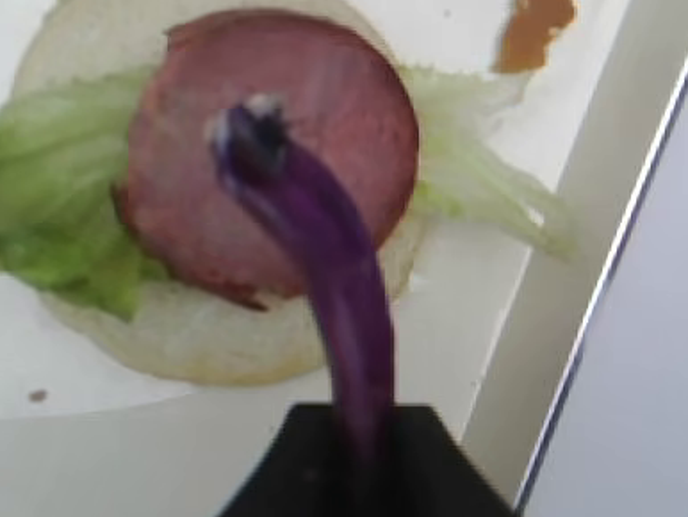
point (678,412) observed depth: 22.9 cm
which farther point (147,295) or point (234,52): point (147,295)
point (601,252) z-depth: 19.6 cm
